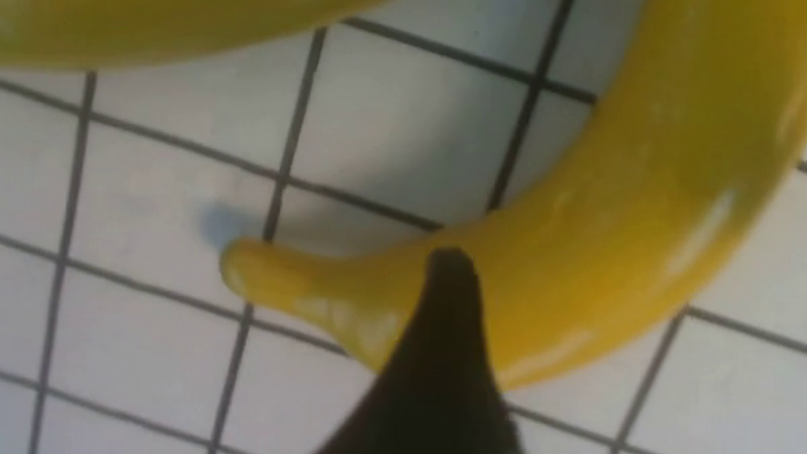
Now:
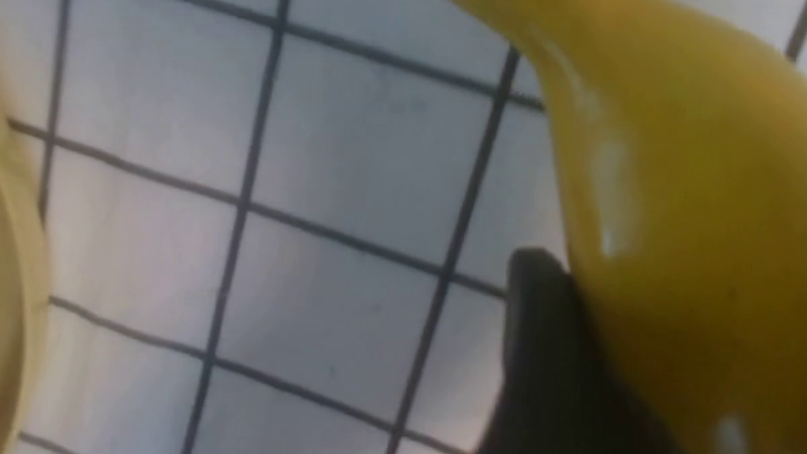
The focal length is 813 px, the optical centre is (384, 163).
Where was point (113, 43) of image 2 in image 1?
out of view
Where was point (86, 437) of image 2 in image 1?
out of view
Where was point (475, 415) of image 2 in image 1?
on the gripper
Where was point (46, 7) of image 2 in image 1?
out of view
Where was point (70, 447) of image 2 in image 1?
out of view
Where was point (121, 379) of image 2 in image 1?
out of view
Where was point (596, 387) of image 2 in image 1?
on the gripper
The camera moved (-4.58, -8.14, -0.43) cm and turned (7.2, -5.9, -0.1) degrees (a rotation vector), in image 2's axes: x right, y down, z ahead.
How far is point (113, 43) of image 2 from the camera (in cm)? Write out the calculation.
In image 1: out of view, so can't triangulate
Estimated depth ≈ 19.7 cm
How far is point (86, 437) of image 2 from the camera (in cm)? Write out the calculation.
In image 1: out of view, so can't triangulate
Estimated depth ≈ 22.4 cm
